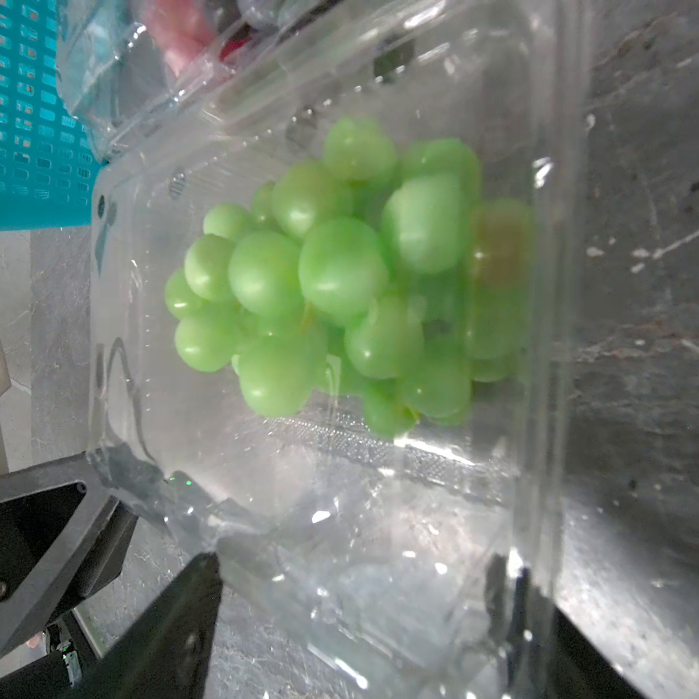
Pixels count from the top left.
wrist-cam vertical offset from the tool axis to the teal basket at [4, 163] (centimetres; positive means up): 7.5
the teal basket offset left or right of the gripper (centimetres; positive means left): 24.7
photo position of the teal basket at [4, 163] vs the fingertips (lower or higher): higher
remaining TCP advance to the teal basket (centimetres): 23.1
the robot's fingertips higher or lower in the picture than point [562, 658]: higher
